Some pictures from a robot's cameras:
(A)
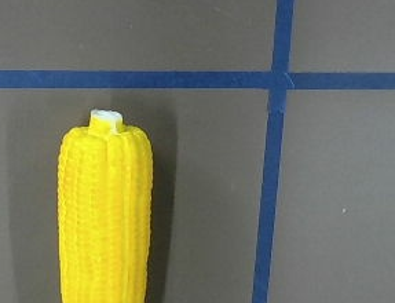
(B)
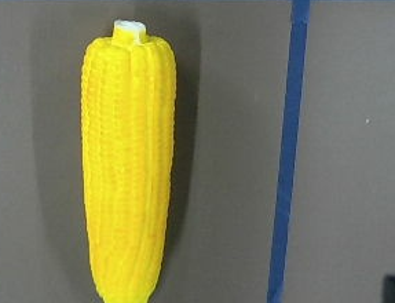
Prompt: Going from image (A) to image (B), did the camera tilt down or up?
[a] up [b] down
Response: [b]

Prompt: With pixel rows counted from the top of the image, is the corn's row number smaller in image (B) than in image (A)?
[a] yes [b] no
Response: [a]

